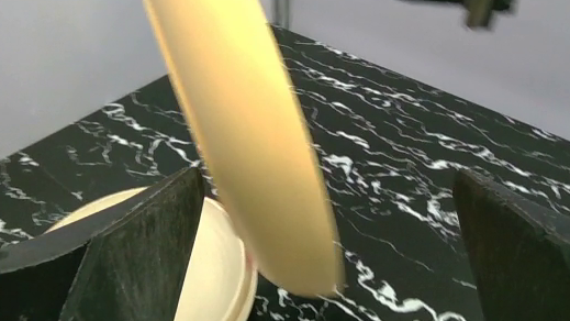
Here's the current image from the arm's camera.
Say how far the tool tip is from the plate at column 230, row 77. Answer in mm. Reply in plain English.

The distance separating the plate at column 230, row 77 from the fingertips is 53 millimetres.

